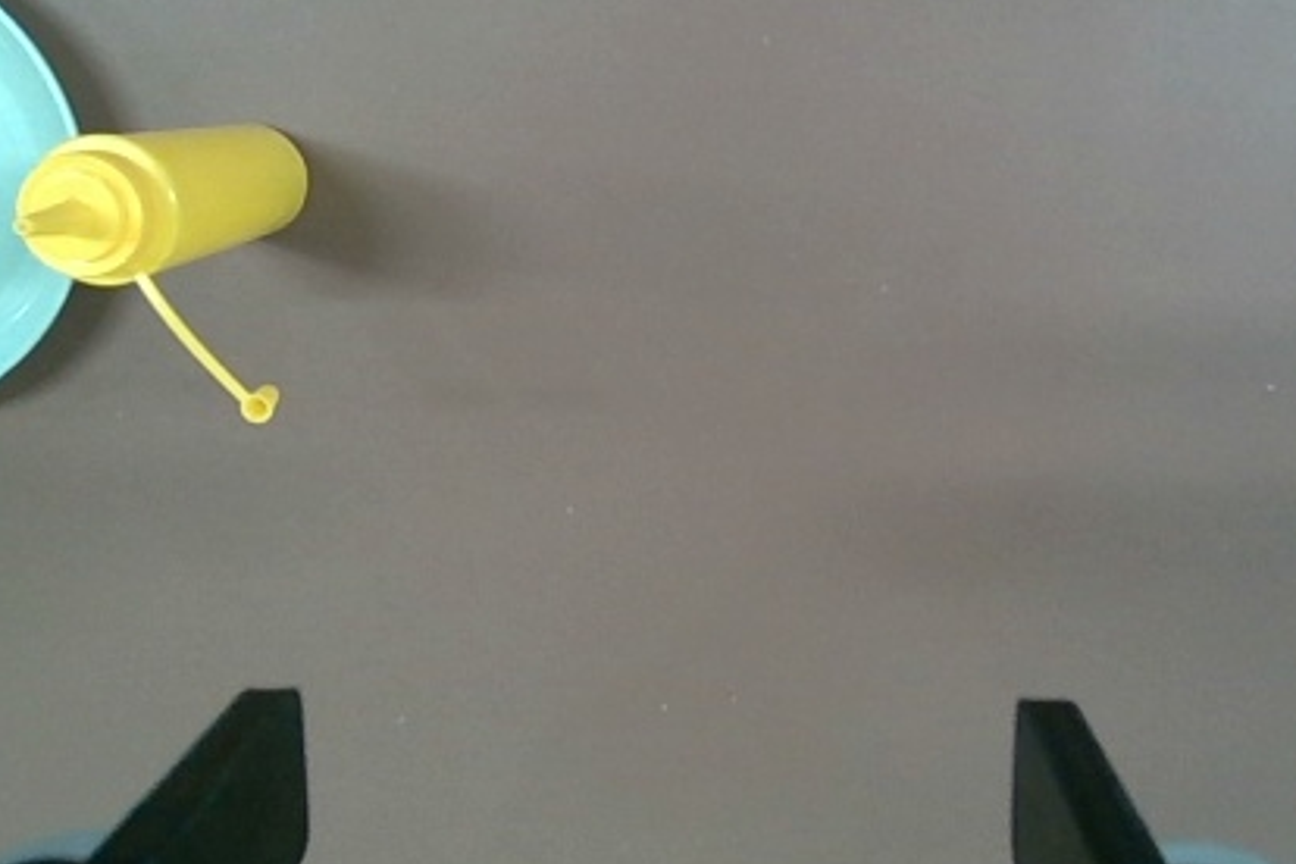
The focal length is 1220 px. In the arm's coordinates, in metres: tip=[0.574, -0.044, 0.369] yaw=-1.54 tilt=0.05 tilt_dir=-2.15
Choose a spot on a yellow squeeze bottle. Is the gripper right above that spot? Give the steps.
Yellow squeeze bottle: at (120, 208)
Going straight down, the gripper lands at: (681, 299)
Offset right in the image: about -0.168 m
Offset up in the image: about 0.054 m
Image right, in the arm's axes = (cos(yaw), sin(yaw)) = (cos(-1.54), sin(-1.54)) = (0.031, -1.000)
Image up, in the arm's axes = (-sin(yaw), cos(yaw)) = (1.000, 0.031)
Move = offset right * image right + offset up * image up = -0.168 * (0.031, -1.000) + 0.054 * (1.000, 0.031) = (0.049, 0.170) m
Goal = tip + move = (0.574, -0.044) + (0.049, 0.170) = (0.623, 0.126) m
Distance to move = sqrt(0.049^2 + 0.170^2) = 0.177 m
Lined up (within 0.02 m)? 0.177 >= 0.02, so no
